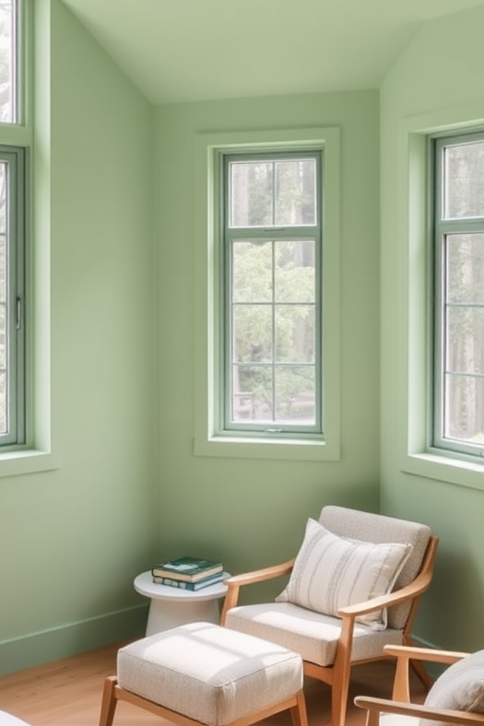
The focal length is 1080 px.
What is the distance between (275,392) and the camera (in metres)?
5.55

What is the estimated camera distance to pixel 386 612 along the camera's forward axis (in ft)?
15.0

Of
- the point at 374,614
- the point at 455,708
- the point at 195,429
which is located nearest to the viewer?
the point at 455,708

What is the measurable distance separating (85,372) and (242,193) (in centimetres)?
124

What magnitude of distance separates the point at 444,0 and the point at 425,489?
217 centimetres

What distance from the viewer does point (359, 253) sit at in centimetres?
527

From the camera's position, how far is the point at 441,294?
5.05m

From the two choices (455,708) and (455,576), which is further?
(455,576)

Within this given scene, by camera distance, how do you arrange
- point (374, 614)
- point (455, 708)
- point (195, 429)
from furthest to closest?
point (195, 429) > point (374, 614) > point (455, 708)

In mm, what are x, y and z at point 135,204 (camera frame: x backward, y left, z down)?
(-5483, 542, -812)

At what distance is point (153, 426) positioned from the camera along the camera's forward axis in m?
5.62

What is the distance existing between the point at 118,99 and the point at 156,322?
115 centimetres

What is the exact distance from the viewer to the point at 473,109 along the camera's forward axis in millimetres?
4580

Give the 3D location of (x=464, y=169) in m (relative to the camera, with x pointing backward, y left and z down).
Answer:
(-4.90, -1.01, -0.88)

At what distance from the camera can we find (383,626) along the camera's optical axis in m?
4.53

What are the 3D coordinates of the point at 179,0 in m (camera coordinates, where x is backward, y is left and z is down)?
(-4.97, 0.29, -1.68)

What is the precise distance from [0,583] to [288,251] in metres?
2.14

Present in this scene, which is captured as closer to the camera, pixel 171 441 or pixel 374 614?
pixel 374 614

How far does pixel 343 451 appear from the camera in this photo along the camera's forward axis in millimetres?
5335

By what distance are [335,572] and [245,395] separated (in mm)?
1258

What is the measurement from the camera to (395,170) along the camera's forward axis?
5061 mm

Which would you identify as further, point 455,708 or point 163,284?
point 163,284

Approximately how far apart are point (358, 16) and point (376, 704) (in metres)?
3.03
